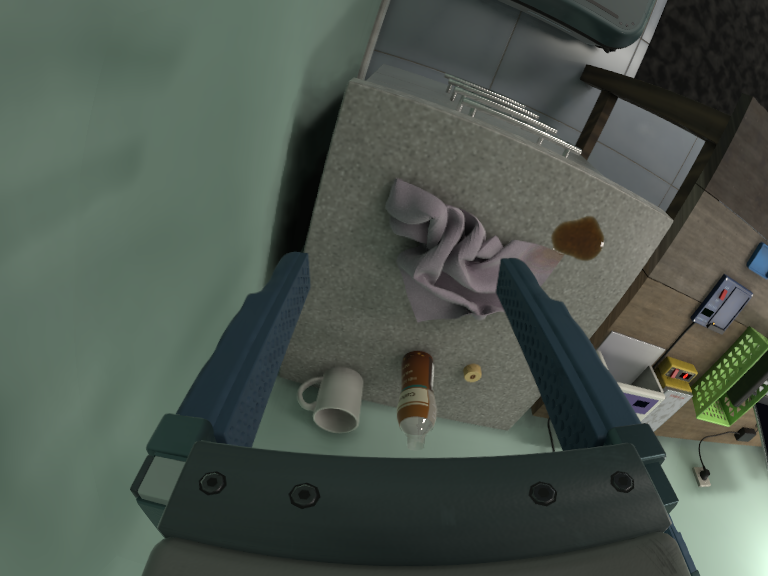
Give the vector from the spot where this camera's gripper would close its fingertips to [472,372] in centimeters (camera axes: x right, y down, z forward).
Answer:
(14.4, 15.3, 49.6)

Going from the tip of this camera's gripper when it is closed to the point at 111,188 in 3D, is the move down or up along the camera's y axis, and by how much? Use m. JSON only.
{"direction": "up", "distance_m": 0.040}

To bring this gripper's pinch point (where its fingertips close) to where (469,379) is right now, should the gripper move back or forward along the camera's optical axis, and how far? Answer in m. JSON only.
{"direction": "forward", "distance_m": 0.508}

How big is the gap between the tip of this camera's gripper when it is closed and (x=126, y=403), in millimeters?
206

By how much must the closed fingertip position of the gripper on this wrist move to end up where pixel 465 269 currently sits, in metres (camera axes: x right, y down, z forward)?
(0.099, -0.018, 0.348)

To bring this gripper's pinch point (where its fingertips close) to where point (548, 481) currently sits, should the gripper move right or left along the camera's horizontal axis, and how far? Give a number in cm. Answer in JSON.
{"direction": "right", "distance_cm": 1.8}

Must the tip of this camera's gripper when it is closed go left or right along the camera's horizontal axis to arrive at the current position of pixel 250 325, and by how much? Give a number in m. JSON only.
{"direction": "left", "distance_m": 0.048}

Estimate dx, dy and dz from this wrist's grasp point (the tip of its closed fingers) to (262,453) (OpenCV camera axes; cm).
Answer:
(-2.9, 3.4, -10.8)

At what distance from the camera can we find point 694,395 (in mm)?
730

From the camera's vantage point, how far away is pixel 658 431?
870 mm

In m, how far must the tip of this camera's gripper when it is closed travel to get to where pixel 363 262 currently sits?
0.400

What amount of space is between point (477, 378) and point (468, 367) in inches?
1.05

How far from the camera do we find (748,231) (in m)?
0.503

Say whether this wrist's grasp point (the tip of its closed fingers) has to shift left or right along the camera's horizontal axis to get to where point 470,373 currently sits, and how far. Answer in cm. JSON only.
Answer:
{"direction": "right", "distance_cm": 14.1}

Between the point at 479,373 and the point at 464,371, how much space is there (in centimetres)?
2.7

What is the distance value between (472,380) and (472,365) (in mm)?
29

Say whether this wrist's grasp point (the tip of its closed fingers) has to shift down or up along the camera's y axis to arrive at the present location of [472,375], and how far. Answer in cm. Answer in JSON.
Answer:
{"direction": "down", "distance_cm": 15.9}

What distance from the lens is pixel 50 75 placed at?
0.085m

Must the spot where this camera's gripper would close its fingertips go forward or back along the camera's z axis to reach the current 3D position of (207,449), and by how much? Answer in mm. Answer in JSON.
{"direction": "back", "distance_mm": 108}

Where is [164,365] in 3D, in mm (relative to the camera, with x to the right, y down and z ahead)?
(-176, 62, 280)
